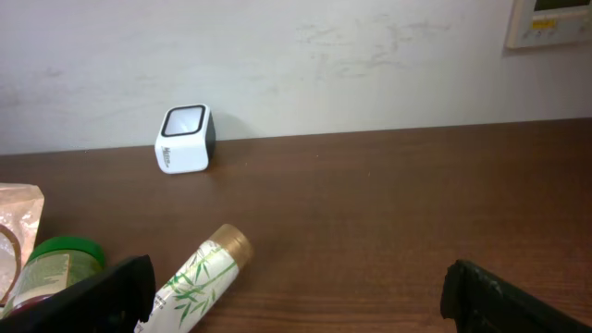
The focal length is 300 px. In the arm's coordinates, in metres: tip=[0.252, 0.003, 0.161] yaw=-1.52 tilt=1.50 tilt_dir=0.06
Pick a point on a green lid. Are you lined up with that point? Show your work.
Green lid: at (58, 243)
Going straight down, the gripper lands: below the picture
Gap right in the picture ~ -0.247 m
Gap up in the picture ~ 0.152 m
Picture right, in the arm's axes = (cos(yaw), sin(yaw)) = (cos(-1.52), sin(-1.52)) = (0.051, -0.999)
Picture up, in the arm's axes = (-sin(yaw), cos(yaw)) = (0.999, 0.051)
Move = gap right * picture right + gap up * picture up = -0.247 * (0.051, -0.999) + 0.152 * (0.999, 0.051) = (0.139, 0.255) m
Target = tip + move = (0.252, 0.003) + (0.139, 0.255) = (0.391, 0.258) m
Length of the move = sqrt(0.139**2 + 0.255**2) = 0.290 m
Lined up (within 0.02 m)? 0.290 >= 0.02, so no
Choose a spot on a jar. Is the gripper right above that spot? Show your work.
Jar: at (67, 259)
Going straight down, the gripper lands: below the picture
Gap right in the picture ~ -0.226 m
Gap up in the picture ~ 0.133 m
Picture right, in the arm's axes = (cos(yaw), sin(yaw)) = (cos(-1.52), sin(-1.52)) = (0.051, -0.999)
Picture up, in the arm's axes = (-sin(yaw), cos(yaw)) = (0.999, 0.051)
Move = gap right * picture right + gap up * picture up = -0.226 * (0.051, -0.999) + 0.133 * (0.999, 0.051) = (0.121, 0.233) m
Target = tip + move = (0.252, 0.003) + (0.121, 0.233) = (0.373, 0.236) m
Length of the move = sqrt(0.121**2 + 0.233**2) = 0.263 m
Lined up (within 0.02 m)? 0.263 >= 0.02, so no
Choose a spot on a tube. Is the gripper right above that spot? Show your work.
Tube: at (196, 286)
Going straight down, the gripper lands: below the picture
Gap right in the picture ~ -0.104 m
Gap up in the picture ~ 0.116 m
Picture right, in the arm's axes = (cos(yaw), sin(yaw)) = (cos(-1.52), sin(-1.52)) = (0.051, -0.999)
Picture up, in the arm's axes = (-sin(yaw), cos(yaw)) = (0.999, 0.051)
Move = gap right * picture right + gap up * picture up = -0.104 * (0.051, -0.999) + 0.116 * (0.999, 0.051) = (0.111, 0.110) m
Target = tip + move = (0.252, 0.003) + (0.111, 0.110) = (0.363, 0.113) m
Length of the move = sqrt(0.111**2 + 0.110**2) = 0.156 m
Lined up (within 0.02 m)? 0.156 >= 0.02, so no
